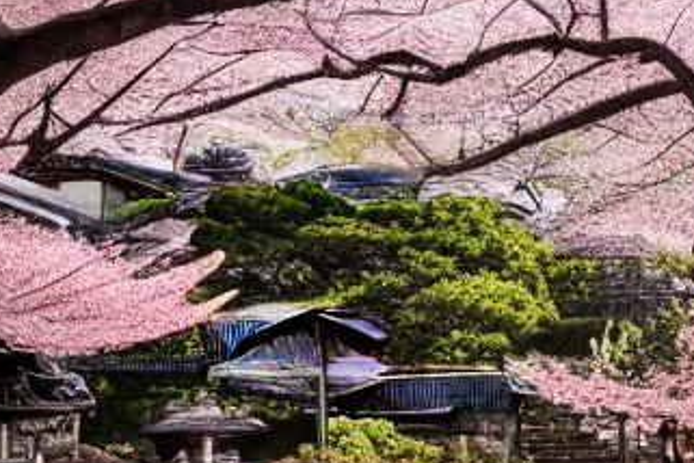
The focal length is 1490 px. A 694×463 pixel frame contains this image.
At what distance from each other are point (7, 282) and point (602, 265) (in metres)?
19.4

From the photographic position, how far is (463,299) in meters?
34.7

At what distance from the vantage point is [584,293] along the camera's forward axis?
38.7m

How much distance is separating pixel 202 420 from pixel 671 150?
26.4ft

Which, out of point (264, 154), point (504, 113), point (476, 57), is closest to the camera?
point (476, 57)

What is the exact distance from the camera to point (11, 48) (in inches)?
468

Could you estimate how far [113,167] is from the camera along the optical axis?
132ft

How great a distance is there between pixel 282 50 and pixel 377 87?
2370 mm

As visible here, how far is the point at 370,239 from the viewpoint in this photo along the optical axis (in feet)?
118

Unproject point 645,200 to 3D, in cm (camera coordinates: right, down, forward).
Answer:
(479, -50, 2365)

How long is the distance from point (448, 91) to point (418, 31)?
1.07 metres

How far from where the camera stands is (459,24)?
17.7 m

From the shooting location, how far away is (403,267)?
3623cm

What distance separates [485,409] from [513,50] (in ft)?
72.9

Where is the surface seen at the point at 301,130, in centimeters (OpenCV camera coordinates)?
(-102, -229, 3404)

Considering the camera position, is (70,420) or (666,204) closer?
(666,204)

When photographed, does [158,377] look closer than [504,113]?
No

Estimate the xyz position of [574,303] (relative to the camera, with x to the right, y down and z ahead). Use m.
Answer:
(6.00, 1.92, 39.25)

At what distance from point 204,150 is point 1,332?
2411 centimetres

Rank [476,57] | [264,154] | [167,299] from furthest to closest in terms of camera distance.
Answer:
[264,154], [167,299], [476,57]

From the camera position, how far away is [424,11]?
53.6 ft

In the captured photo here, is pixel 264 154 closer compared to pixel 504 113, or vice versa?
pixel 504 113

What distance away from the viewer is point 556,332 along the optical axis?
127ft
